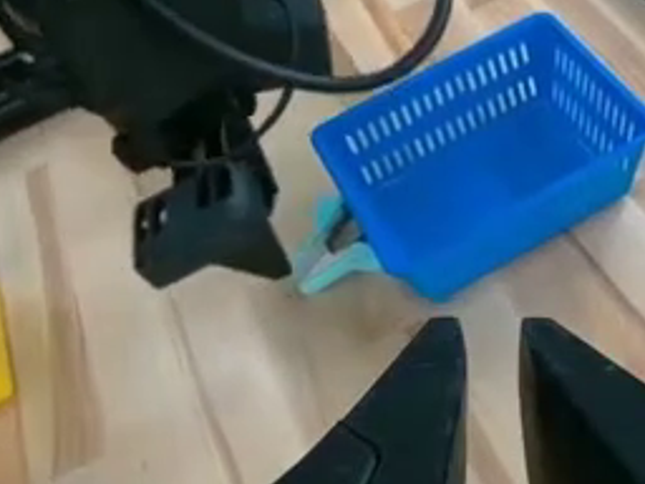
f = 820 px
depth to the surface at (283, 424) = 426 millimetres
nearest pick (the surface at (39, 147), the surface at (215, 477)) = the surface at (215, 477)
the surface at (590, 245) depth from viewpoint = 425 millimetres
